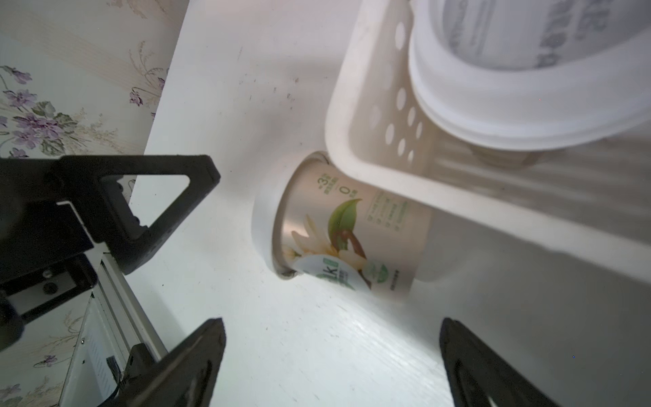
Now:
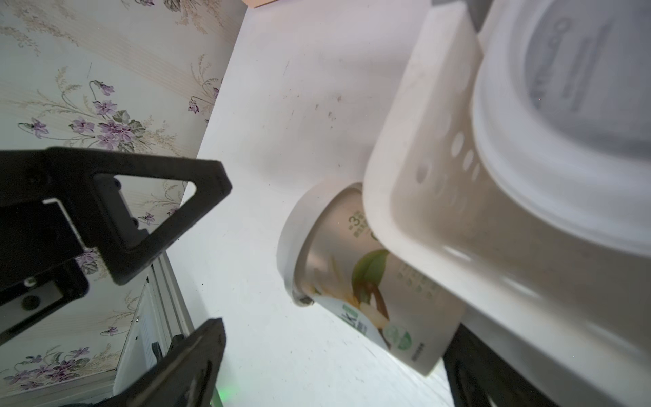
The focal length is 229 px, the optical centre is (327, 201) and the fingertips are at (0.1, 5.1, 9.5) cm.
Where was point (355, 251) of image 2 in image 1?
[328, 206]
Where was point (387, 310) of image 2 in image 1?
[363, 250]
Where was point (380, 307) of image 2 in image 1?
[357, 250]
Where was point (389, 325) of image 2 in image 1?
[367, 263]
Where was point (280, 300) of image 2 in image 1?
[252, 282]
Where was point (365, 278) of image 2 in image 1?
[340, 228]
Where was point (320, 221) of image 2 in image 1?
[289, 189]
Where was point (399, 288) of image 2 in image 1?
[371, 228]
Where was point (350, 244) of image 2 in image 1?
[322, 201]
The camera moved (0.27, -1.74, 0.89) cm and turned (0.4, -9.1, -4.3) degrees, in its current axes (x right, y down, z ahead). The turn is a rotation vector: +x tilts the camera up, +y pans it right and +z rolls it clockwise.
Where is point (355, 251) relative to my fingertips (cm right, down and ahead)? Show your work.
In image 1: (328, 206)
Lens distortion: small
Without the rotation = (328, 206) rotated by (-0.4, 9.1, 4.3) degrees = (364, 209)
Parallax in y = 209 - 251 = -42 px
Pixels from centre = 209 - 201 = 8 px
Depth = (focal length * move down - pixels from centre * move ahead) / parallax = (229 * (-1.74) - 8 * 0.89) / (-42) = (-398.46 - 7.12) / (-42) = -405.58 / (-42) = 9.7 cm
Right of the camera = (x - centre x) * depth / focal length = (355 - 327) * 9.7 / 229 = 1.2 cm
Down from the camera = (y - centre y) * depth / focal length = (251 - 201) * 9.7 / 229 = 2.1 cm
From the fingertips = (right, down, depth) - fingertips = (1.2, 2.1, 9.7) - (0.1, 5.1, 9.5) = (1.1, -3.0, 0.2) cm
Between the fingers? no
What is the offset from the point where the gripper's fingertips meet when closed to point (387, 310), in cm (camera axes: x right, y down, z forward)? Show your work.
In image 1: (363, 250)
Lens distortion: small
Without the rotation = (363, 250) rotated by (-0.4, 9.1, 4.3) degrees = (398, 258)
Parallax in y = 258 - 310 = -52 px
Pixels from centre = 258 - 201 = 57 px
Depth = (focal length * move down - pixels from centre * move ahead) / parallax = (229 * (-1.74) - 57 * 0.89) / (-52) = (-398.46 - 50.73) / (-52) = -449.19 / (-52) = 8.6 cm
Right of the camera: about 2.3 cm
Down from the camera: about 3.8 cm
From the fingertips = (right, down, depth) - fingertips = (2.3, 3.8, 8.6) - (0.1, 5.1, 9.5) = (2.2, -1.3, -0.9) cm
Between the fingers? maybe
